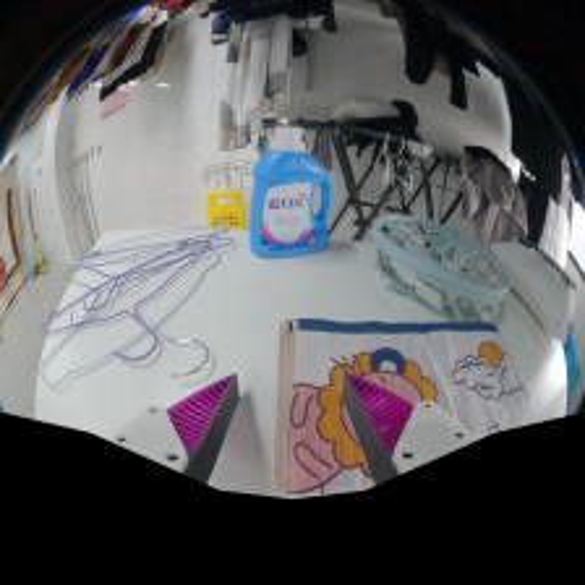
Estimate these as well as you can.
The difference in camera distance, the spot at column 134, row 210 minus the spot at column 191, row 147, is twenty-eight centimetres.
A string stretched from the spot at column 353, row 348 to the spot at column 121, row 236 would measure sixty-one centimetres.
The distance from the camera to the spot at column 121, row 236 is forty-seven centimetres.
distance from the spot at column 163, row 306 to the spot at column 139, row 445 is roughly twenty-six centimetres
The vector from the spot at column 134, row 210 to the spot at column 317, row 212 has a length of one hundred eighty-two centimetres.
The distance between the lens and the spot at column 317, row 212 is forty-two centimetres.
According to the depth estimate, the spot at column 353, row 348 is twenty-four centimetres from the camera.
